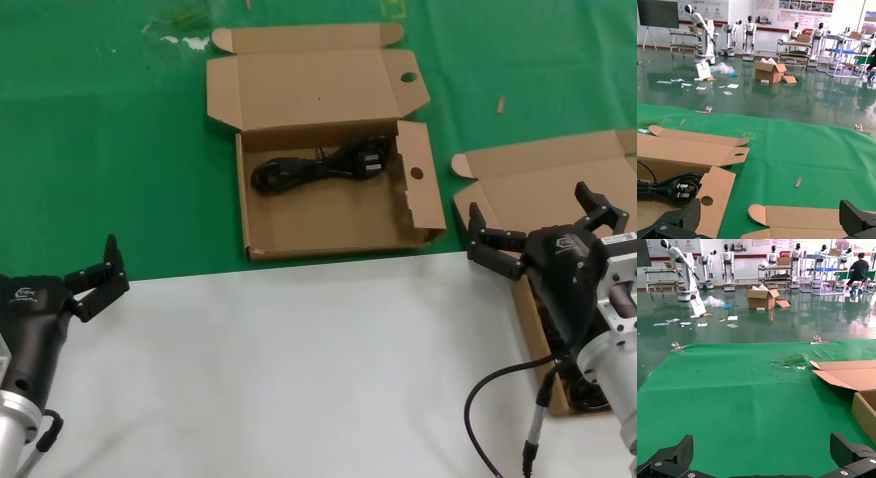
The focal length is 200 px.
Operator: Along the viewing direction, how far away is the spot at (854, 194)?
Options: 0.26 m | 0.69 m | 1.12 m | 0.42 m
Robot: 0.42 m
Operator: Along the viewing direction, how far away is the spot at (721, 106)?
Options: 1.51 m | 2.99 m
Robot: 2.99 m
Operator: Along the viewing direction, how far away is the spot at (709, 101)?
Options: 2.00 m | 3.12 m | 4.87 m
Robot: 3.12 m
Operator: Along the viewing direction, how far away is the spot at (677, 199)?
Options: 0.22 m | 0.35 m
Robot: 0.35 m
